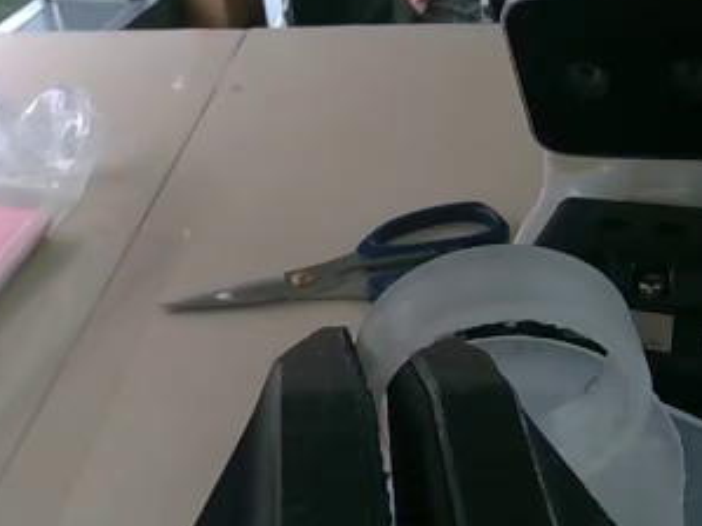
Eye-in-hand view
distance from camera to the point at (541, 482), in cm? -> It's 6.9 cm away.
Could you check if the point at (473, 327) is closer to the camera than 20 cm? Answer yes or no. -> Yes.
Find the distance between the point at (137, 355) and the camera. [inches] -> Somewhere near 15.5 in.
